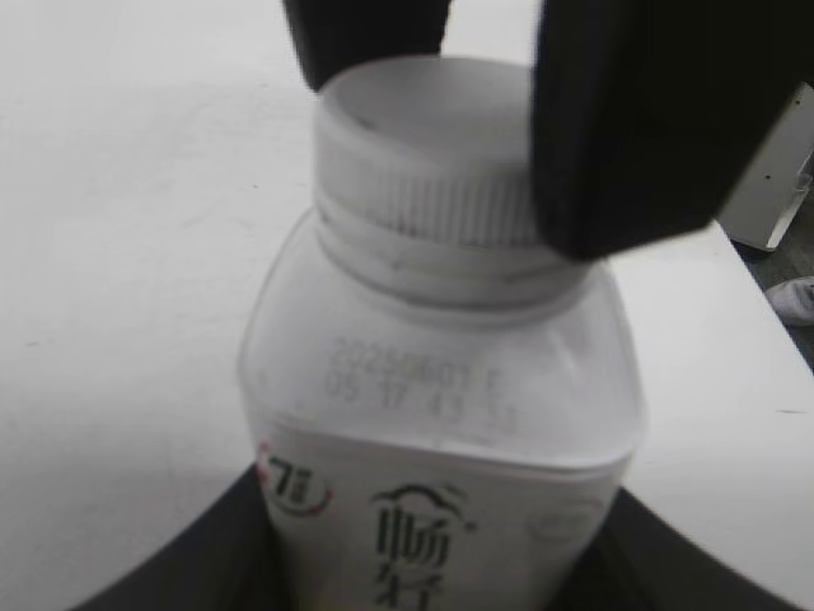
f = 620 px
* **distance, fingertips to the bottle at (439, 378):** 5.2 centimetres.
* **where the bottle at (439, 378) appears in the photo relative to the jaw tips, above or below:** Above.
